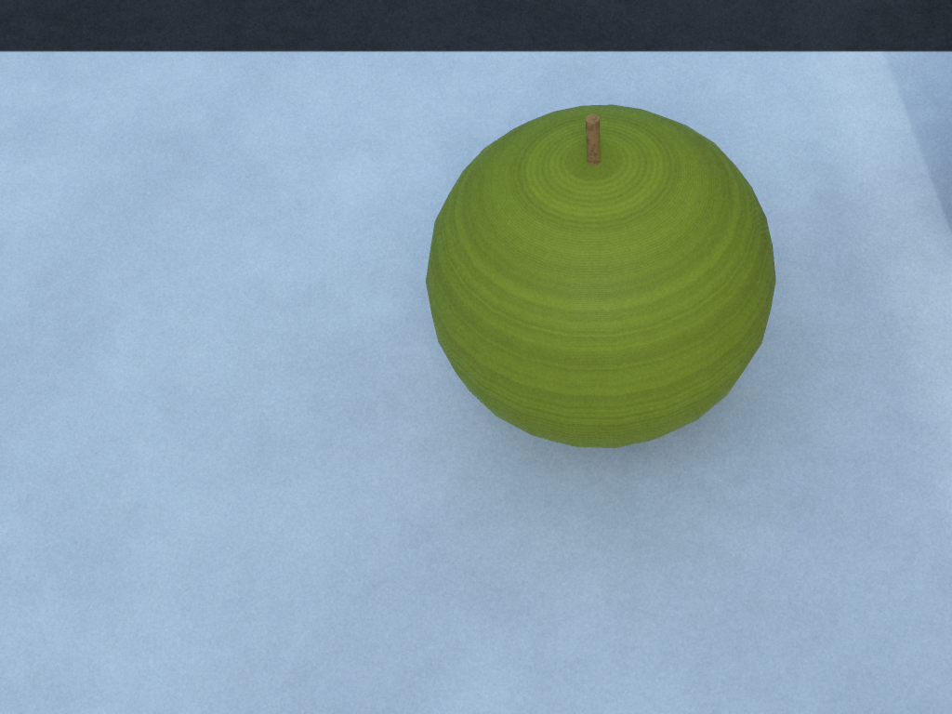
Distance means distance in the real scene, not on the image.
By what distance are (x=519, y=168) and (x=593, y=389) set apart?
0.145 ft

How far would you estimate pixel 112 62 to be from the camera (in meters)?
0.344

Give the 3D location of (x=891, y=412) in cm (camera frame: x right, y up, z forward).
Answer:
(9.2, -1.2, 23.3)

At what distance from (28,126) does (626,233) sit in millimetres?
225

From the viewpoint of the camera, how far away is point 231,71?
1.097ft

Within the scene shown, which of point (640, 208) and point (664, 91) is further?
point (664, 91)

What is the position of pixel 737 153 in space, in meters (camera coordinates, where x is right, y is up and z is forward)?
(0.072, 0.056, 0.287)

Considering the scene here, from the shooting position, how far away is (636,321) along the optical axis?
7.40 inches

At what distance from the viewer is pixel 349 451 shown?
0.798ft

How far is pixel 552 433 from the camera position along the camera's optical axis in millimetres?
210

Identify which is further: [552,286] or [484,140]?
[484,140]

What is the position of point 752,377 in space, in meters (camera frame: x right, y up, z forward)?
(0.064, -0.005, 0.243)

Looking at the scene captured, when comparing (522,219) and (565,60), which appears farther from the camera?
(565,60)

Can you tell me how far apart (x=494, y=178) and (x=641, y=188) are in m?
0.029

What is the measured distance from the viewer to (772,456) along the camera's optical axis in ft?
0.754

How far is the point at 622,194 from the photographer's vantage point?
0.191 m

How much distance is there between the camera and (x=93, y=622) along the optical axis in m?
0.225

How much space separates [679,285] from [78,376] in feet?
0.522

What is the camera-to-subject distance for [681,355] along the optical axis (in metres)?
0.192
